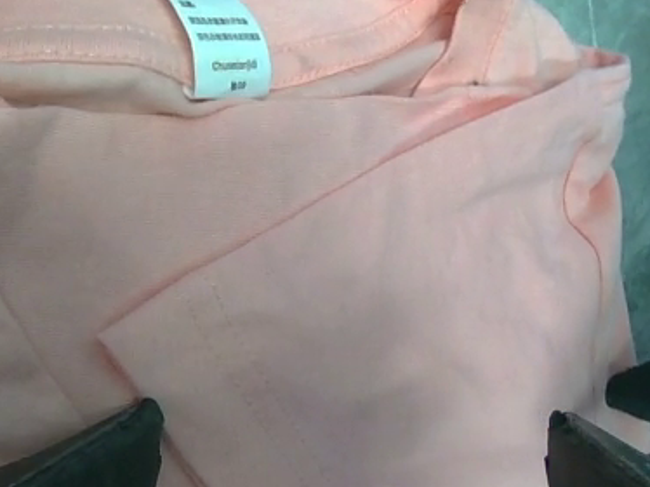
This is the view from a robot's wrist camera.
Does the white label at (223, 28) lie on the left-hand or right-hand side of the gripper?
left
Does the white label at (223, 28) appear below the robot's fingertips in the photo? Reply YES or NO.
NO
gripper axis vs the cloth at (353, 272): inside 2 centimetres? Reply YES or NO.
YES
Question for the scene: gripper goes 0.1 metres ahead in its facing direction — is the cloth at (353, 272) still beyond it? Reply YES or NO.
NO
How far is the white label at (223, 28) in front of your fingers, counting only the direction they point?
about 0.079 metres
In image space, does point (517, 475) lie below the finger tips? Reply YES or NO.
YES
